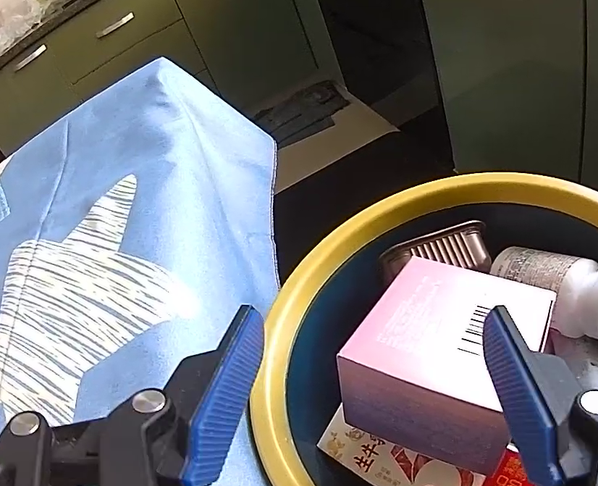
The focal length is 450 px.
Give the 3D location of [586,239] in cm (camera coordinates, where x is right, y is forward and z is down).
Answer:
(16.5, 21.9, 0.0)

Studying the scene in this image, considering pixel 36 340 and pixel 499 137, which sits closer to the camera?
pixel 36 340

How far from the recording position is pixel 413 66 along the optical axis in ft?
3.101

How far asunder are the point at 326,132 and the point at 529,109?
93.1cm

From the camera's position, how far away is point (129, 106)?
15.32 inches

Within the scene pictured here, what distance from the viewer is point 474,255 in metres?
0.239

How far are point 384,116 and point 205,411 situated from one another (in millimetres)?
1343

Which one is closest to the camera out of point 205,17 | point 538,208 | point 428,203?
point 538,208

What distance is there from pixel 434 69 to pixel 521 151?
0.273 m

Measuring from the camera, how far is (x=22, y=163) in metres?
0.415

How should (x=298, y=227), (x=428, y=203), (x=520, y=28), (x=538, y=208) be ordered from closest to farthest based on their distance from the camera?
1. (x=538, y=208)
2. (x=428, y=203)
3. (x=520, y=28)
4. (x=298, y=227)

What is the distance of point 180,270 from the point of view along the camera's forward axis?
241 millimetres

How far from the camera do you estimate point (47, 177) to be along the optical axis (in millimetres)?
389

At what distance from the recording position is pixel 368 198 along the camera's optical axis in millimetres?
1200

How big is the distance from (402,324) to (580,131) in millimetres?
554

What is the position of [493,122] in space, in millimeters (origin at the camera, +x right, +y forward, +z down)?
(369, 771, -231)

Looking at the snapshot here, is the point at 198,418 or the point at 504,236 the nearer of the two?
the point at 198,418

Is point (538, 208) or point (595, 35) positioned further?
point (595, 35)

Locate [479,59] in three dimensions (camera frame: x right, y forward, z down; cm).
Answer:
(31.3, 69.2, -32.4)

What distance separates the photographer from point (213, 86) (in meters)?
1.584

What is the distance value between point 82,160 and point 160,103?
3.55 inches

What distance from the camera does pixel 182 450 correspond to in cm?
7.5

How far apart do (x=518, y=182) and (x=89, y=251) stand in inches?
10.96
